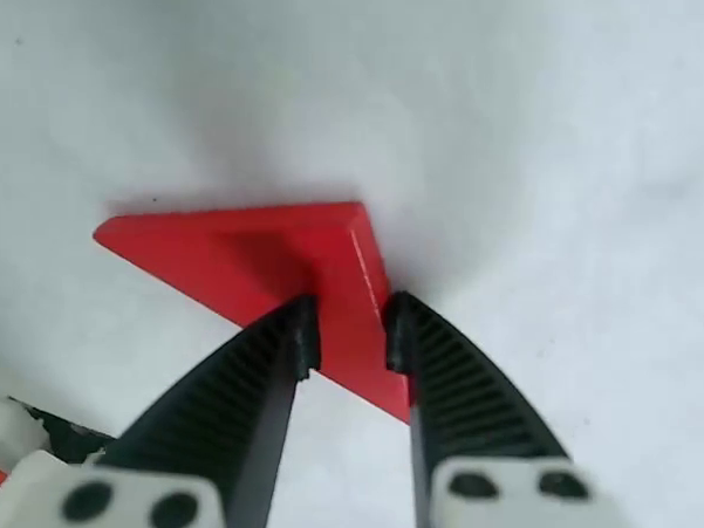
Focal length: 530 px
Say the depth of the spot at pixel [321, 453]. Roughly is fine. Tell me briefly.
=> Estimated at 17 centimetres.
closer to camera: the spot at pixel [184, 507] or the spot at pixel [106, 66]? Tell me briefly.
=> The spot at pixel [184, 507] is closer to the camera.
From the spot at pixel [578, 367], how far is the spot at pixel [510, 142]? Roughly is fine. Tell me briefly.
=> Looks like 6 centimetres.
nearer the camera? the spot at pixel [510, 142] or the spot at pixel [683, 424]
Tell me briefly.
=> The spot at pixel [510, 142], it seems.
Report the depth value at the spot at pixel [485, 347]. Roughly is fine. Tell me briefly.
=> The spot at pixel [485, 347] sits about 12 centimetres away.
